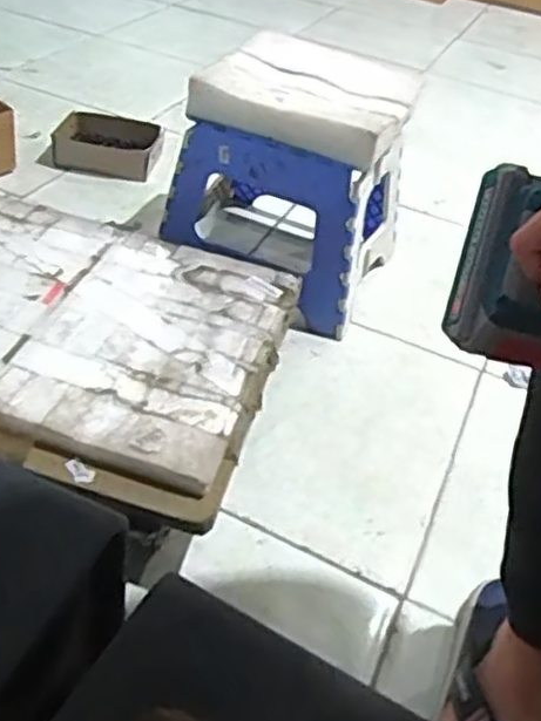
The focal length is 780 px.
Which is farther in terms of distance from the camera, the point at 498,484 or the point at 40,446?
the point at 498,484

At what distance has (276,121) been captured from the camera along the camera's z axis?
1007mm

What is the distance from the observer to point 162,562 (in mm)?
815

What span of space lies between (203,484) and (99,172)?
81.5 cm

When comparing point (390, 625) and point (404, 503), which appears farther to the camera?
point (404, 503)

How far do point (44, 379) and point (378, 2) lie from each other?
226.0 centimetres

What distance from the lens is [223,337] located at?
3.039 ft

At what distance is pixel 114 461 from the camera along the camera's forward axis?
78.1 cm

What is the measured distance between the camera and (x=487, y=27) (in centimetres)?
249.0

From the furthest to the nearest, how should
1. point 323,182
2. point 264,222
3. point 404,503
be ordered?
point 264,222
point 323,182
point 404,503

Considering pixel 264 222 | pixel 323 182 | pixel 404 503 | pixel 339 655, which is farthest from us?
pixel 264 222

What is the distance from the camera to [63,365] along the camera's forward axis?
33.30 inches

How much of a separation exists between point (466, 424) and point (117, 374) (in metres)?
0.445

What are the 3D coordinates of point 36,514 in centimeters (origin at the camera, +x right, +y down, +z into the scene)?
(-15.8, 10.1, 53.8)

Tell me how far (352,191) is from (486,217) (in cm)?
59.0

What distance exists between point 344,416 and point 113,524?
0.508 metres

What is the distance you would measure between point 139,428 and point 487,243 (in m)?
0.453

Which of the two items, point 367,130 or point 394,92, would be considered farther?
point 394,92

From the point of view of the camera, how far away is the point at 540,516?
622mm

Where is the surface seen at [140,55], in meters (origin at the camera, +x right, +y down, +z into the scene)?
(-0.337, -0.787, 1.917)

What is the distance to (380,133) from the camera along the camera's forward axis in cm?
95.7

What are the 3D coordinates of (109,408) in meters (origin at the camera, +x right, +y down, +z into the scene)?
(-0.166, 0.047, 0.813)

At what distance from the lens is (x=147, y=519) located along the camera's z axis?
2.528 ft
